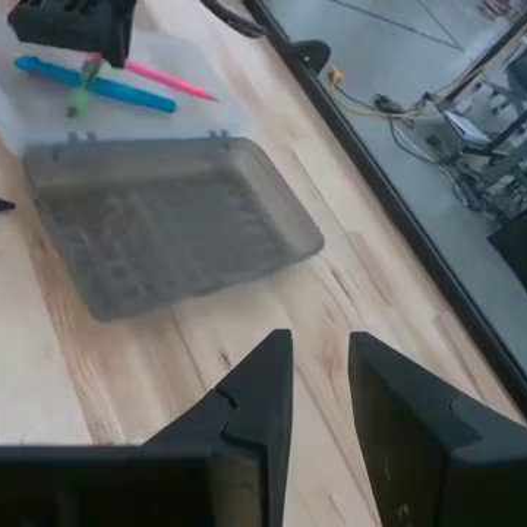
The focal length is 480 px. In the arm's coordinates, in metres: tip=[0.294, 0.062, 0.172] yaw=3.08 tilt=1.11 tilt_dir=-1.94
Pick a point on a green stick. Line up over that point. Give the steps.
Green stick: pixel (81, 97)
Spot straight below the gripper: (98, 504)
Offset right in the picture ≈ -0.084 m
Offset up in the picture ≈ 0.308 m
Picture right, in the arm's axes = (cos(yaw), sin(yaw)) = (cos(3.08), sin(3.08)) = (-0.998, 0.062)
Picture up, in the arm's axes = (-sin(yaw), cos(yaw)) = (-0.062, -0.998)
Move = offset right × picture right + offset up × picture up = -0.084 × (-0.998, 0.062) + 0.308 × (-0.062, -0.998) = (0.065, -0.313) m
Goal = tip + move = (0.294, 0.062) + (0.065, -0.313) = (0.359, -0.251) m
Length of the move = √(0.065² + (-0.313)²) = 0.320 m
Lined up before the move (within 0.02 m)? 0.320 ≥ 0.02, so no
